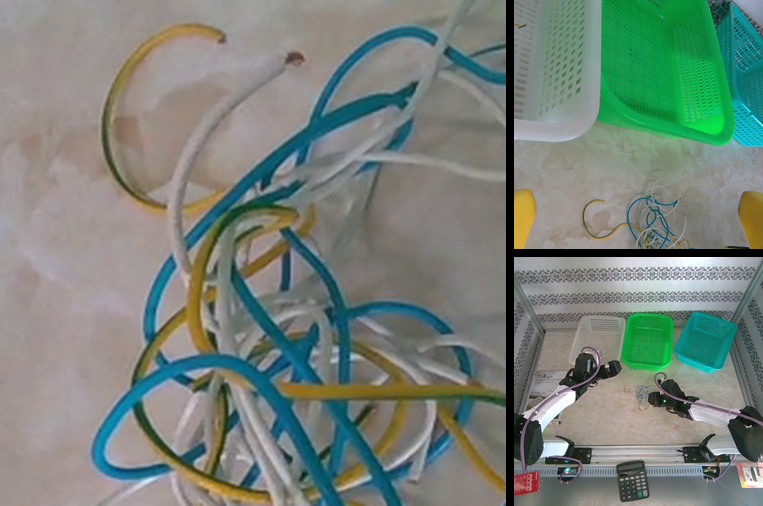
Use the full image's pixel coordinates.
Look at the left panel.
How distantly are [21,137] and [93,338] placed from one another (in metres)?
0.067

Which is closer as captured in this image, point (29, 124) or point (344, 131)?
point (344, 131)

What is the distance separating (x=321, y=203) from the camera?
0.585ft

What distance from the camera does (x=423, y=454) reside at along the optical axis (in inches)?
6.00

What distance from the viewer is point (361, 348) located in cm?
15.3

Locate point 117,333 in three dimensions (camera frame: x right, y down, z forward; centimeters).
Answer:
(-3.1, 1.9, 20.9)

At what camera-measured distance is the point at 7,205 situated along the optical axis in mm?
247

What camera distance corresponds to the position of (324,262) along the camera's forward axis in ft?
0.560

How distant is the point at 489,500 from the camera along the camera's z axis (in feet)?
0.470

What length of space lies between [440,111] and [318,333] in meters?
0.051

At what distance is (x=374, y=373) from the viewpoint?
160mm

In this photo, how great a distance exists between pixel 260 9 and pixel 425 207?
0.067 metres

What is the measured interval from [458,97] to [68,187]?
0.360 ft

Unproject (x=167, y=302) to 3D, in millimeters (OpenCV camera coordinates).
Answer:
(-18, 11, 200)

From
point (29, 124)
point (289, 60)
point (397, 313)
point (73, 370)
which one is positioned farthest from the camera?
point (29, 124)

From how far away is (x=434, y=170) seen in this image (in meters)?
0.164

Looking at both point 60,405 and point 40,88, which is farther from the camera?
point 40,88
